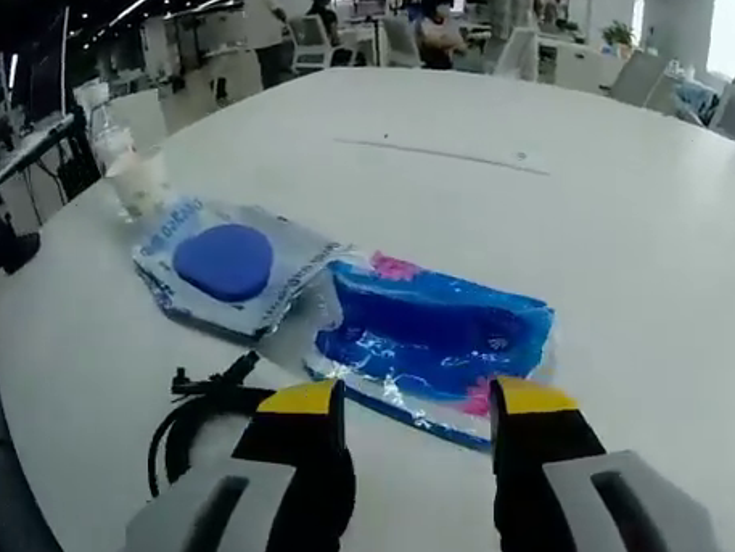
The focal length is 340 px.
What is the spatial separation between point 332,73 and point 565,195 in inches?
33.94

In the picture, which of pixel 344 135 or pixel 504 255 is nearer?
pixel 504 255

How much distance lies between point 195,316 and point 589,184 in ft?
1.396

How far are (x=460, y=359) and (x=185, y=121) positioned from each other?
4.533 meters

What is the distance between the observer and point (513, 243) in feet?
0.887

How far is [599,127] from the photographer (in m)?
0.472

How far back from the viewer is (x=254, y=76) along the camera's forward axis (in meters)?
3.961

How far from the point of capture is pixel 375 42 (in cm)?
286.9

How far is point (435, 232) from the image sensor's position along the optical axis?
291mm

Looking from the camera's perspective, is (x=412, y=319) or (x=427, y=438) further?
(x=412, y=319)

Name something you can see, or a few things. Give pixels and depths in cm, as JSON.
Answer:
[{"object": "blue packet", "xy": [435, 337], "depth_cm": 19.0}]

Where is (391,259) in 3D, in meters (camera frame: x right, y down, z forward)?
(0.018, -0.012, 0.251)

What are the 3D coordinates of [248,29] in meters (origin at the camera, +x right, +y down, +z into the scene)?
(-1.401, -2.552, 2.797)

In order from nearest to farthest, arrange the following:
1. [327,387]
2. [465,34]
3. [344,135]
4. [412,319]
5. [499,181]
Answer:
[327,387]
[412,319]
[499,181]
[344,135]
[465,34]

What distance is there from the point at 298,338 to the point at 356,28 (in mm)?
3569

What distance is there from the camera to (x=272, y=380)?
201 mm

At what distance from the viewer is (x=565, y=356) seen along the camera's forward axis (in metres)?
0.186

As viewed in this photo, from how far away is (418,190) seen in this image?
13.64 inches
